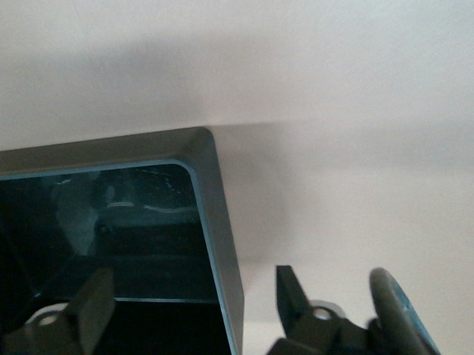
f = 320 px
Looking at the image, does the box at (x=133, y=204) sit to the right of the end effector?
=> no
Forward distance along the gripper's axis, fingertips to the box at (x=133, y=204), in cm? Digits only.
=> 18.8
